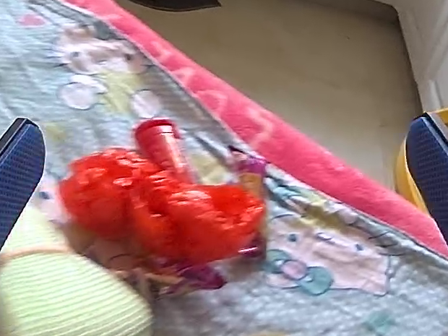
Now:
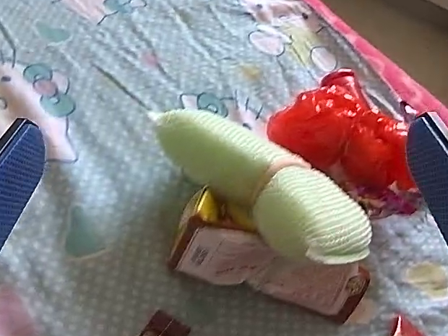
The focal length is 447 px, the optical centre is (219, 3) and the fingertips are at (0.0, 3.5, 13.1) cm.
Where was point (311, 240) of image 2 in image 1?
out of view
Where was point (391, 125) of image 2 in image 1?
[174, 192]
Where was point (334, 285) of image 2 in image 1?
out of view
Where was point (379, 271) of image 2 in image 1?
out of view
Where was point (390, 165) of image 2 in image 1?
[175, 239]
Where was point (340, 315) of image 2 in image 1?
out of view
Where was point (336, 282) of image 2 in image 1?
out of view
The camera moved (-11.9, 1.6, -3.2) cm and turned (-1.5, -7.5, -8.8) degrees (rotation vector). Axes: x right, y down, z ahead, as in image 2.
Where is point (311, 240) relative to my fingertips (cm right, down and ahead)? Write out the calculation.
Same point in image 1: out of view, so can't triangulate
Depth ≈ 16.4 cm
Right of the camera ≈ 3.9 cm
Down from the camera ≈ 9.9 cm
Offset = (right, down, depth) - fingertips = (3.9, 9.9, 16.4) - (0.0, 3.5, 13.1) = (3.9, 6.4, 3.3) cm
If I closed now, would that point be between the fingertips? no
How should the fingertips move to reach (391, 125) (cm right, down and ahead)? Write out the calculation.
Same point in image 1: (174, 192)
Lens distortion: too large to triangulate
Depth ≈ 25.9 cm
Right of the camera ≈ 10.8 cm
Down from the camera ≈ 7.7 cm
Offset = (right, down, depth) - fingertips = (10.8, 7.7, 25.9) - (0.0, 3.5, 13.1) = (10.8, 4.2, 12.8) cm
If I closed now, would that point be between the fingertips? no
